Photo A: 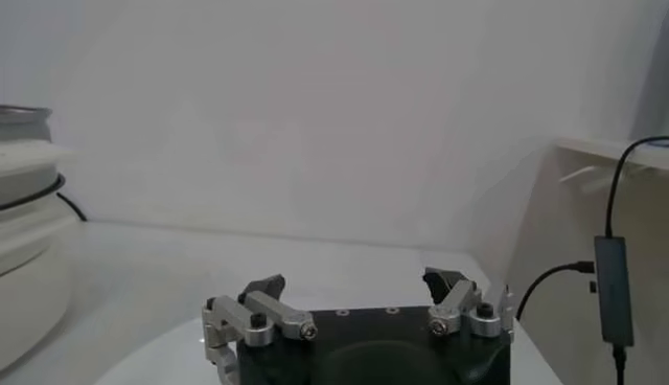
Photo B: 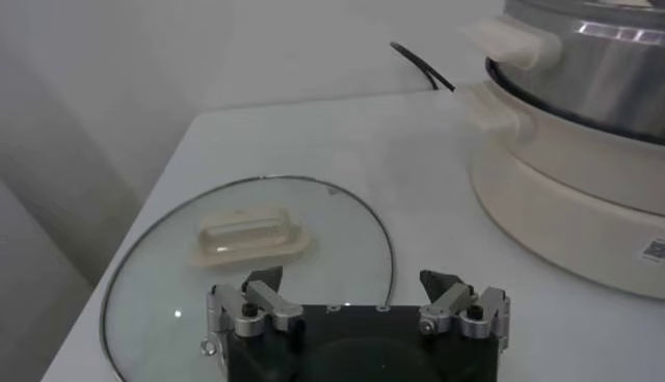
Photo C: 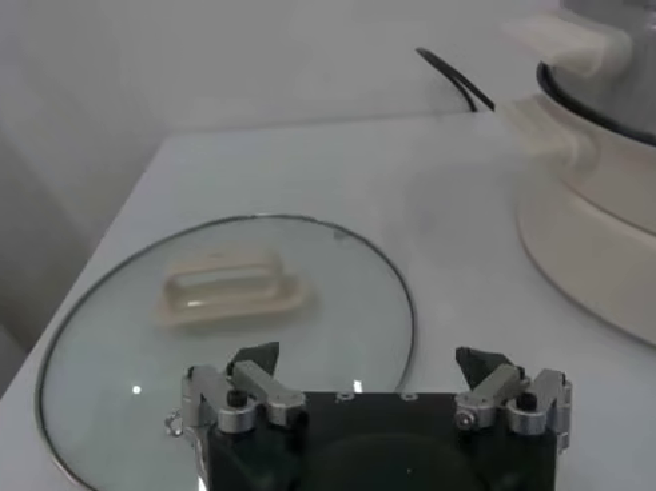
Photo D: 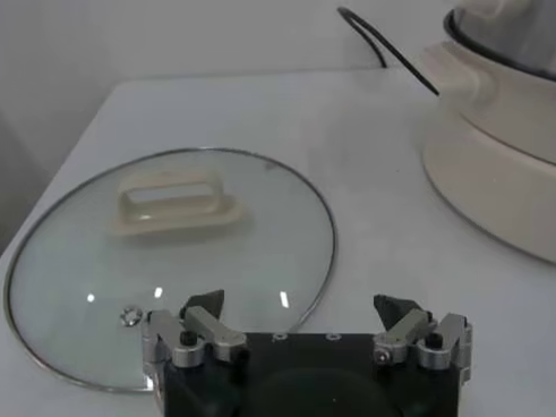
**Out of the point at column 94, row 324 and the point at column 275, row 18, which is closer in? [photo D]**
the point at column 94, row 324

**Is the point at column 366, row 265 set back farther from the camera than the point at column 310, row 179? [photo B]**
no

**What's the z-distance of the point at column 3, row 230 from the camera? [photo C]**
73.6 cm

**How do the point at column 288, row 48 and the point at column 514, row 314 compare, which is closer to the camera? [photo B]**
the point at column 514, row 314

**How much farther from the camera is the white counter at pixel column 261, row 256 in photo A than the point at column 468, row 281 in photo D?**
25.9 cm

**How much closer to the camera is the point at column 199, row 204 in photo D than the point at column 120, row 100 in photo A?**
27.1 cm

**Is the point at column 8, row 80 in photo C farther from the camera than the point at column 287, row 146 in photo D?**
yes

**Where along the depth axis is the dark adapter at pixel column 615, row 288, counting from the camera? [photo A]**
38.8 cm

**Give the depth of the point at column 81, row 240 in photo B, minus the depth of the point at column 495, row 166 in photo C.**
29.6 cm

